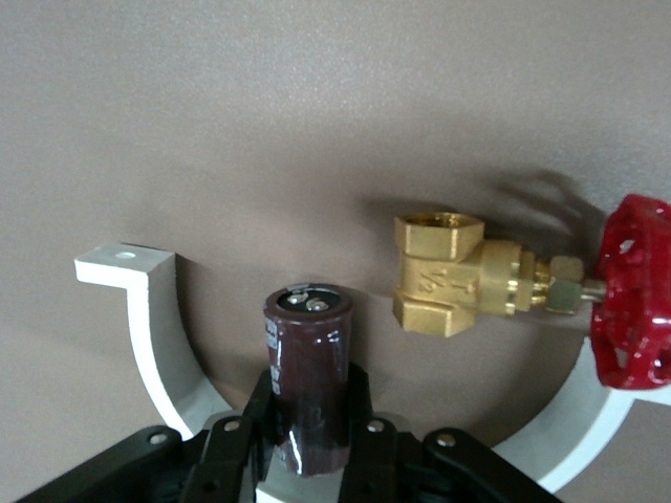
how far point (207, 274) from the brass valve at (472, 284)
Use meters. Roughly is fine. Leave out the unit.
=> 0.10
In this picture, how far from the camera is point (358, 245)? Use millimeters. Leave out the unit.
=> 142
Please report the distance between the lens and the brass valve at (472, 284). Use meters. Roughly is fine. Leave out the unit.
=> 0.12
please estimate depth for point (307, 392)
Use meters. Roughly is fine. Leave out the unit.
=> 0.13
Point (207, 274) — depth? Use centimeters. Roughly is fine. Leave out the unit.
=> 15
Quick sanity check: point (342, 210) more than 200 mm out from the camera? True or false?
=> false
